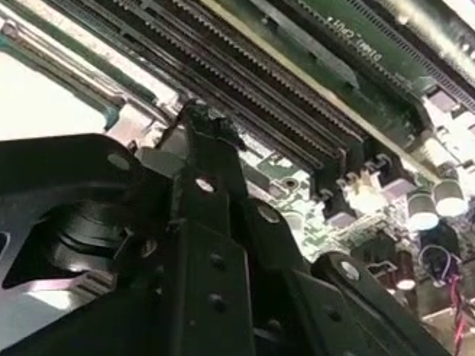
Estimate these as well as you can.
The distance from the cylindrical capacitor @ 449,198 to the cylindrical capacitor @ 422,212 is 0.009 m.
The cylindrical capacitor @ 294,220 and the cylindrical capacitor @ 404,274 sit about 0.041 m from each other.
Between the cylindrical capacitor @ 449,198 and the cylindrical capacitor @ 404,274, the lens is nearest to the cylindrical capacitor @ 449,198.
